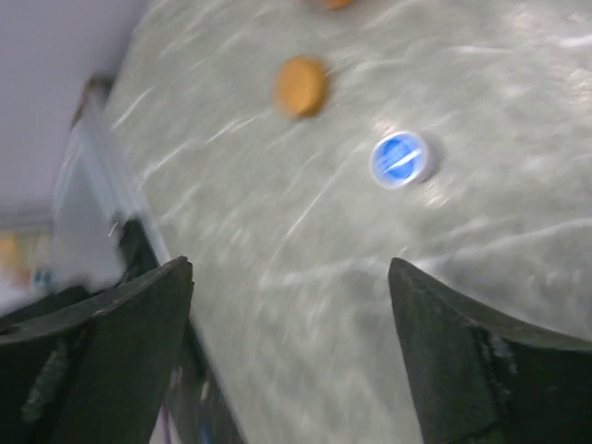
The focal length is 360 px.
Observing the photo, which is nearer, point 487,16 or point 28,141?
point 487,16

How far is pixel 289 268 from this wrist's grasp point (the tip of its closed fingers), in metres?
0.13

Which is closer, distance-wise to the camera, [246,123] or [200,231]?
[246,123]

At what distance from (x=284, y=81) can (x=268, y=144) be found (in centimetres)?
5.0

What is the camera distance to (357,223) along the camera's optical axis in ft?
0.77

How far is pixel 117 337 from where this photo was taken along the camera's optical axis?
0.09m

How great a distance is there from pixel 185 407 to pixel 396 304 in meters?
0.35

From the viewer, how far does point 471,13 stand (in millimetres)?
180

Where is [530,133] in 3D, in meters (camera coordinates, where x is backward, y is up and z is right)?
(-0.170, 0.041, 0.107)

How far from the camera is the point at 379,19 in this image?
21.1 cm

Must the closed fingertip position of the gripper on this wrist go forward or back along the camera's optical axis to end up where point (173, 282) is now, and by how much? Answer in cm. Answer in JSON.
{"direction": "back", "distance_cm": 2.1}

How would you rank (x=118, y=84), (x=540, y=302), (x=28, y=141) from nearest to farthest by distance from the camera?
(x=540, y=302) < (x=118, y=84) < (x=28, y=141)

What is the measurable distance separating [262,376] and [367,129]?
22.4 cm

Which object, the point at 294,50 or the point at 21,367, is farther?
the point at 294,50

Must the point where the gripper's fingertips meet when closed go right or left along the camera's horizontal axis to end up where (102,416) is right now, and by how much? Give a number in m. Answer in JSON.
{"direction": "left", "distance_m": 0.042}

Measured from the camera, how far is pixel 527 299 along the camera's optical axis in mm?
177

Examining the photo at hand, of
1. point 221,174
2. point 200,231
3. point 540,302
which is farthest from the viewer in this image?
point 200,231

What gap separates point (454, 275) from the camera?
0.20m

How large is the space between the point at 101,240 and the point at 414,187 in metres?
0.45

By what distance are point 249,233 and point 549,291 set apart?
211 millimetres

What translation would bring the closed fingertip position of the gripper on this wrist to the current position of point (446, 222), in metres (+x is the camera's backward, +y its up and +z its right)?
(-0.050, 0.017, 0.084)

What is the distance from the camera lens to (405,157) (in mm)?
196

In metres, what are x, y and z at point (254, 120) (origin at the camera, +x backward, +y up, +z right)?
(-0.286, 0.078, -0.038)

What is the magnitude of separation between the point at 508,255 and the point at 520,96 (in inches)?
3.03

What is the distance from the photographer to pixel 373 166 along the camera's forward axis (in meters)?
0.22

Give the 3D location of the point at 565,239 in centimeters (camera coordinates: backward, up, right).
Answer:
(-16.5, -0.9, 12.1)

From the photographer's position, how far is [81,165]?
508 mm
